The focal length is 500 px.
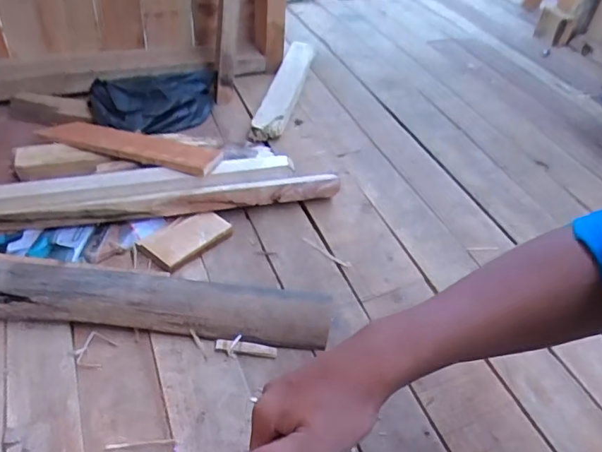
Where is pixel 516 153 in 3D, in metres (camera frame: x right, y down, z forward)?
(0.438, -0.147, 1.001)

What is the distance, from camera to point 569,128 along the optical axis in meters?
1.11

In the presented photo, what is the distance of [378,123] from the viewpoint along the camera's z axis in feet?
3.43

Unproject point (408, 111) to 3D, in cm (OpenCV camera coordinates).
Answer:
(23.2, -24.4, 105.8)

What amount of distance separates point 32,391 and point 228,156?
44.7 cm

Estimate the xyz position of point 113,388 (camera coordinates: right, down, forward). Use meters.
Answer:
(-0.213, 0.184, 0.566)

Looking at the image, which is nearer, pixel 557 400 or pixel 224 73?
pixel 557 400

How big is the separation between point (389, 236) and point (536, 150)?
0.46m

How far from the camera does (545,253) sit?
348mm

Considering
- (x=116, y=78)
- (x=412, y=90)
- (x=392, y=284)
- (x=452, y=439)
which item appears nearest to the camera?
(x=452, y=439)

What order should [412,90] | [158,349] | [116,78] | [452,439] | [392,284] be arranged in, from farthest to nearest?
[412,90], [116,78], [392,284], [158,349], [452,439]

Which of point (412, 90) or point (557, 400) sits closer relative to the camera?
point (557, 400)

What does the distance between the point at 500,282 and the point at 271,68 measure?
1.06 meters

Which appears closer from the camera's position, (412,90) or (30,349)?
(30,349)

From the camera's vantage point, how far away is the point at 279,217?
79.3cm

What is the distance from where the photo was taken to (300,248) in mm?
736

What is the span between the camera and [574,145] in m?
1.06

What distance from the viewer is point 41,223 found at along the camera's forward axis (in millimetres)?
732

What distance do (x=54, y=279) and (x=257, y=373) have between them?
278 mm

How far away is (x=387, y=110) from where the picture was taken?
108.4 centimetres

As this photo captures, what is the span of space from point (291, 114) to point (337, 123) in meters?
0.10

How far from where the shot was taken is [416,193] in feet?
2.83

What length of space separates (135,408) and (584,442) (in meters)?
0.50
